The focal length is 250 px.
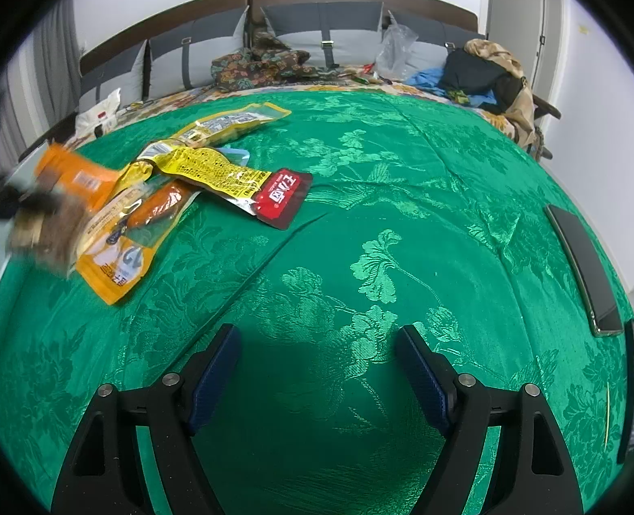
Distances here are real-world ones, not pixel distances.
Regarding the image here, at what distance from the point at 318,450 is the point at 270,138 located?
0.295m

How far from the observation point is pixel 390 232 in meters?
0.168

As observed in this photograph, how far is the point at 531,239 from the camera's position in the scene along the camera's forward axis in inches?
6.60

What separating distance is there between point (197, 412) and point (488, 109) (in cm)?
123.6

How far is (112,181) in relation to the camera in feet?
0.685

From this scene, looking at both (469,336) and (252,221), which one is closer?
(469,336)

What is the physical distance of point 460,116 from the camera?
38.3 cm

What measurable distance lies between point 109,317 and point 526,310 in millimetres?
284

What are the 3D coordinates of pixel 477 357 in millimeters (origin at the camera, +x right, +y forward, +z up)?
(88, 110, -54)

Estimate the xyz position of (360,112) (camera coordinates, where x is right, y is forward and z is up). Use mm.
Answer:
(67, 337, 225)

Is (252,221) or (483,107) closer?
(252,221)

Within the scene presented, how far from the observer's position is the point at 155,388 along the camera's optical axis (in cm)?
6.2

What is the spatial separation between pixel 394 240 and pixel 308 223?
6.0 centimetres

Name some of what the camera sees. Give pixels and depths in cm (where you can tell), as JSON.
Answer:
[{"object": "floral garment", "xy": [258, 64], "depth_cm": 73.2}, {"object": "red packet", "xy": [282, 197], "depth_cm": 17.4}, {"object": "long yellow packet", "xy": [210, 165], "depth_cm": 17.5}, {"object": "orange packet", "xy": [116, 258], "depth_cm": 14.7}, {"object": "held packet", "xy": [72, 177]}, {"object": "plastic bag", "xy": [394, 48]}]

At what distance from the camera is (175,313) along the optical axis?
128mm

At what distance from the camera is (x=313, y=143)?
0.257m

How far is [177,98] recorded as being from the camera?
82.6cm

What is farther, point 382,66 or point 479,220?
point 382,66
